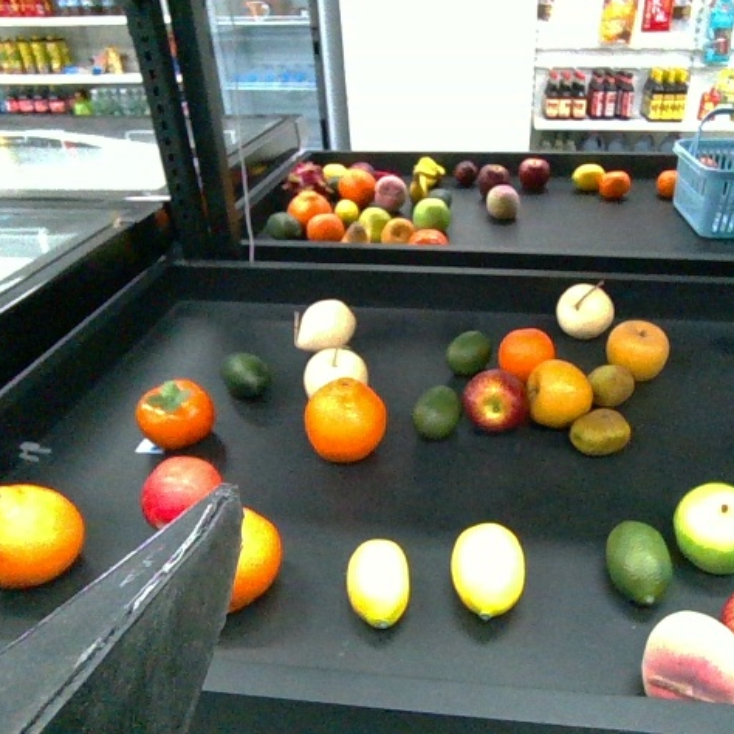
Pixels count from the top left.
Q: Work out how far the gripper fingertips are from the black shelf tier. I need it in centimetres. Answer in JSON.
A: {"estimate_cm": 40.2}
